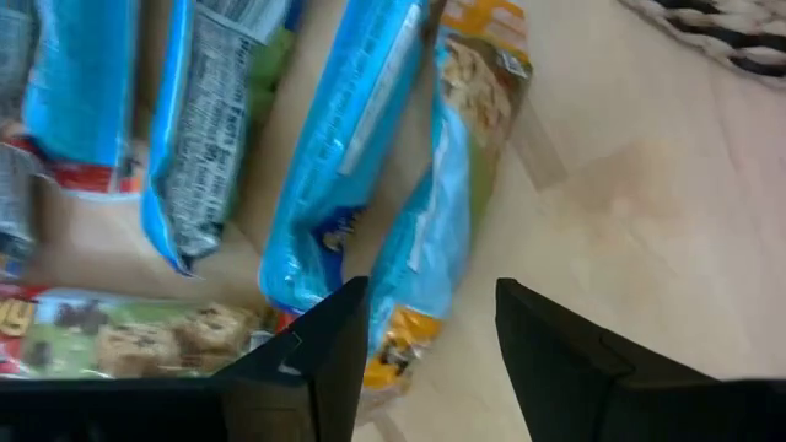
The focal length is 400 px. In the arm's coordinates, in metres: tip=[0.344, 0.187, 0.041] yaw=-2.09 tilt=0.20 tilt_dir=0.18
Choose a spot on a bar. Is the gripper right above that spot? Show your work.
Bar: pixel (424, 263)
Spot straight below the gripper: (434, 288)
Offset right in the image ~ -0.003 m
Offset up in the image ~ 0.007 m
Image right, in the arm's axes = (cos(yaw), sin(yaw)) = (cos(-2.09), sin(-2.09)) = (-0.496, -0.868)
Image up, in the arm's axes = (-sin(yaw), cos(yaw)) = (0.868, -0.496)
Move = offset right * image right + offset up * image up = -0.003 * (-0.496, -0.868) + 0.007 * (0.868, -0.496) = (0.008, -0.001) m
New position = tip + move = (0.344, 0.187) + (0.008, -0.001) = (0.352, 0.186) m
Distance to move = sqrt(0.008**2 + (-0.001)**2) = 0.008 m
Lined up (within 0.02 m)? 0.008 < 0.02, so yes
